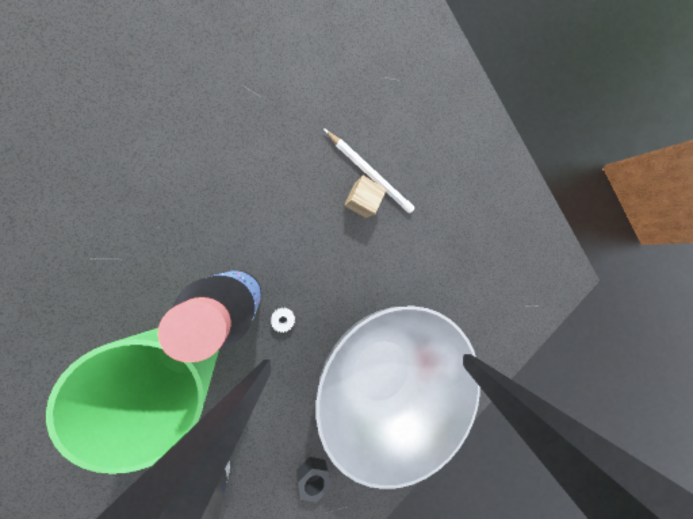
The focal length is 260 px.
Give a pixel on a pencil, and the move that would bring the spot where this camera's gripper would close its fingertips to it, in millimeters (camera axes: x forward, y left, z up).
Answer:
[370,172], offset (167, -17, 151)

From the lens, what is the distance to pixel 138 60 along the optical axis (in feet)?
0.798

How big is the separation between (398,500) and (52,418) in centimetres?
35.1

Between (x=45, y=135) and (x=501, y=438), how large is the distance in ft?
5.802

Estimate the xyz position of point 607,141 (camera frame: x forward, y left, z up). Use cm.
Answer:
(146.8, -148.7, 67.6)

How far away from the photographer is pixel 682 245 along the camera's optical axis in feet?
5.410

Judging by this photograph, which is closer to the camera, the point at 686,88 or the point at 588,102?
the point at 588,102

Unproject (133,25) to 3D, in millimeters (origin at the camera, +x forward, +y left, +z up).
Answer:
(242, 201, 221)

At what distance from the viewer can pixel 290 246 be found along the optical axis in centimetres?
28.0

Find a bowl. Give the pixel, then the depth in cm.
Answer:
(397,398), 30.7 cm

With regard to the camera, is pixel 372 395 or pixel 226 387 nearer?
pixel 226 387

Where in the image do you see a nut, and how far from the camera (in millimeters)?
(316, 485), 280 millimeters

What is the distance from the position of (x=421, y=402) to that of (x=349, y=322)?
0.128 metres

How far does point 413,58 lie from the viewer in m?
0.320

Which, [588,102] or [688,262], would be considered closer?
[588,102]

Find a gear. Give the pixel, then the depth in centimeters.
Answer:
(278,323), 26.6 centimeters

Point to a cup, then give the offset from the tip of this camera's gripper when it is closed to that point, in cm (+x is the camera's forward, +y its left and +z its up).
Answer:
[126,404], offset (6.1, 17.2, -5.6)

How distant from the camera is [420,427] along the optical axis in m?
0.291

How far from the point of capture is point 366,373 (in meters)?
0.298

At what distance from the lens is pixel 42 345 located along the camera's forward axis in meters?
0.224

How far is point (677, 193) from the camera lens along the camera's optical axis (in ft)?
4.196

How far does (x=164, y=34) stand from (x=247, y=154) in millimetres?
132

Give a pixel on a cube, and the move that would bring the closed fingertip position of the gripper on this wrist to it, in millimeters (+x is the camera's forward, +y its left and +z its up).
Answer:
(364, 198), offset (143, -9, 116)
